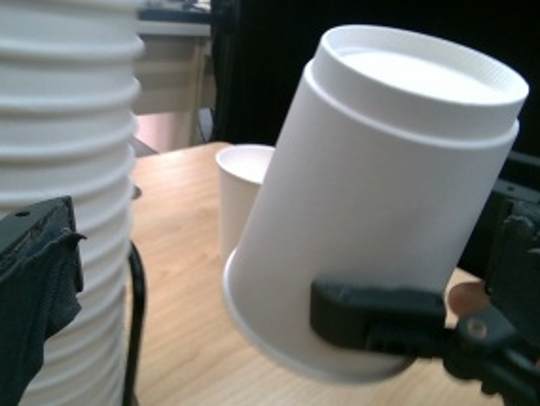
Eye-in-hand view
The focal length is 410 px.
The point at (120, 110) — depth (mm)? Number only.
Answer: 140
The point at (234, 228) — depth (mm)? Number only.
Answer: 378
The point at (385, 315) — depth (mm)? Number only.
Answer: 126
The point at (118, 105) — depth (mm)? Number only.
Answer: 135
